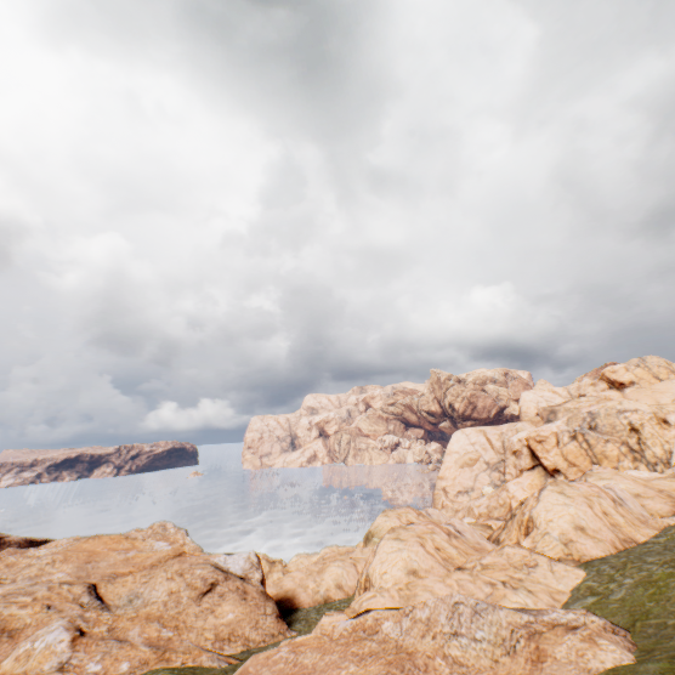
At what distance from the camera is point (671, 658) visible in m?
14.0

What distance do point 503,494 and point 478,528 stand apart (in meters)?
27.8

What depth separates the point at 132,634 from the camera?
2545 centimetres

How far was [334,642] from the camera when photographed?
18.6m

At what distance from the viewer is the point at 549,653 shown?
15.6m

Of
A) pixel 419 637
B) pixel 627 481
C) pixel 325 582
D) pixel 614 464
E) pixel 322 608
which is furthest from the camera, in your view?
pixel 614 464

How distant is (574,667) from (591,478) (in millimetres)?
41805

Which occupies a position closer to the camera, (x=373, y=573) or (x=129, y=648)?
(x=129, y=648)

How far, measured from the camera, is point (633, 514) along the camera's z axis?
37.2m

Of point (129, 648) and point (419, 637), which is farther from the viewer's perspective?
point (129, 648)

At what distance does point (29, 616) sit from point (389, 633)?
23733 mm

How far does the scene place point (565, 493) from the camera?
3618 centimetres

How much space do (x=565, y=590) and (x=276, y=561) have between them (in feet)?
142

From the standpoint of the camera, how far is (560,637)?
1632cm

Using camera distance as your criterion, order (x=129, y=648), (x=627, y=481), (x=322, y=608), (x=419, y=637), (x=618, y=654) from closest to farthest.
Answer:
(x=618, y=654), (x=419, y=637), (x=129, y=648), (x=322, y=608), (x=627, y=481)

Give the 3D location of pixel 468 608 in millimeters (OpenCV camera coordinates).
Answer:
(6082, 12568, 18255)

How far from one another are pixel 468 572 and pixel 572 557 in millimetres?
10524

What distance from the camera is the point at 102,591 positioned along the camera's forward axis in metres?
31.0

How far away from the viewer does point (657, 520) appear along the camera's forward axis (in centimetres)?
3702

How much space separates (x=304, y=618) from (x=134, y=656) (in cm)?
1493

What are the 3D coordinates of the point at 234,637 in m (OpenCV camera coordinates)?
(-7.05, 20.85, 27.76)

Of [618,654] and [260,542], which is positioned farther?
[260,542]

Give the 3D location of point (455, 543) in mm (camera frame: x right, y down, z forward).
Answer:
(10558, 18241, 34768)
